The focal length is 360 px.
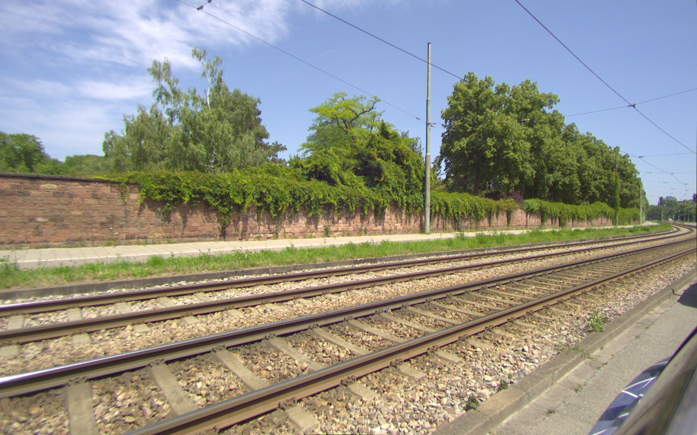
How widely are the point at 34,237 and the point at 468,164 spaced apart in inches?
1354

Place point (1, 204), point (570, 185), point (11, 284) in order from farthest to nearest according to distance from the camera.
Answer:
point (570, 185) > point (1, 204) > point (11, 284)

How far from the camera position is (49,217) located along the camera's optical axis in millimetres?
10746

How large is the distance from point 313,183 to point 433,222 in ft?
33.4

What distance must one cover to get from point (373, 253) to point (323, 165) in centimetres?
791

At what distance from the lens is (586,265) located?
11717mm

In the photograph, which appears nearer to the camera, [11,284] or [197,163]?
[11,284]

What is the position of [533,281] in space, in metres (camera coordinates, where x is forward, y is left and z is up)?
(8.73, -4.59, -1.60)

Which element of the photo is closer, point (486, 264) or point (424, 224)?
point (486, 264)

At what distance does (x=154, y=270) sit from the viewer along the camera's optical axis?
7518 millimetres

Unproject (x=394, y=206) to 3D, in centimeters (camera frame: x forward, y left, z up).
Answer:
(2112, -297, 37)

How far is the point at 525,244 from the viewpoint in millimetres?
17412

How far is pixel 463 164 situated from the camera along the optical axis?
36.3 m

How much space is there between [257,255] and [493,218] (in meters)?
24.8

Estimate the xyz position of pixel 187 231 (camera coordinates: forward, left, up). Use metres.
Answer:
(13.23, 5.75, -0.66)

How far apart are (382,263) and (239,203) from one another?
6.76 metres

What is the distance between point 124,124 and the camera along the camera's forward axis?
36.8 meters

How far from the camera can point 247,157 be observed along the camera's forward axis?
96.7 ft

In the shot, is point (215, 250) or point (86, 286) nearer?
point (86, 286)

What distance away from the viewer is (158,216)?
41.4 feet

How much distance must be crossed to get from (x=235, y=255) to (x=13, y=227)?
21.6 feet

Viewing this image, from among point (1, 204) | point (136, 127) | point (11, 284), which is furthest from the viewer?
point (136, 127)

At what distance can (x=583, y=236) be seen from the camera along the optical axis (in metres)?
23.3
